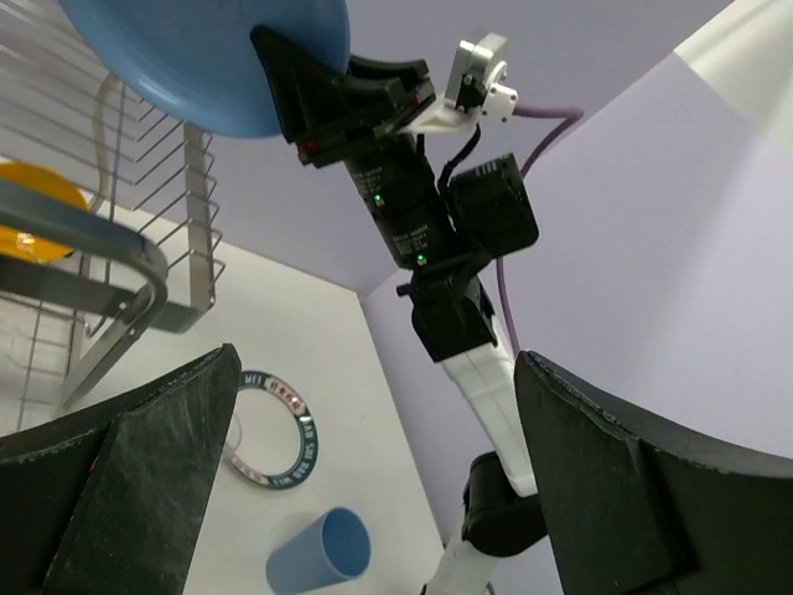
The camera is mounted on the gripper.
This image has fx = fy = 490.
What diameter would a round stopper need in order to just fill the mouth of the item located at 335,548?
78 millimeters.
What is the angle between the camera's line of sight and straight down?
66 deg.
